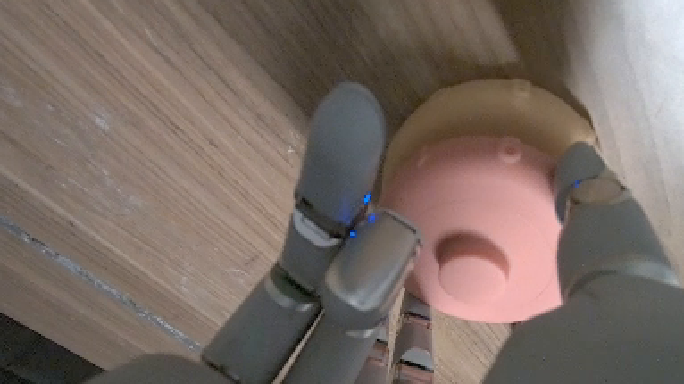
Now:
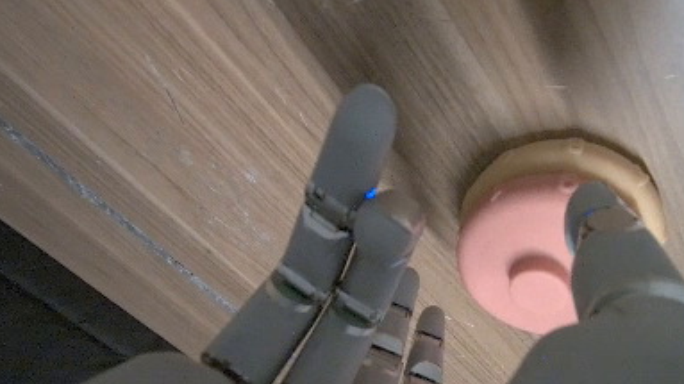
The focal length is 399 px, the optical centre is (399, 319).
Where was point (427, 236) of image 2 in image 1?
hidden
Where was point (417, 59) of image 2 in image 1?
out of view
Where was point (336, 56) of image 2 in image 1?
out of view
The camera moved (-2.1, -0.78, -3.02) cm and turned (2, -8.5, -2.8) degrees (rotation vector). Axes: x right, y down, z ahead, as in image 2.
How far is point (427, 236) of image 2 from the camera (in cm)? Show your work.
In image 1: hidden, so can't triangulate
Depth by eye ~ 24.0 cm
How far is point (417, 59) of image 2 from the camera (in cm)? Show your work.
In image 1: out of view, so can't triangulate
Depth by eye ~ 17.0 cm
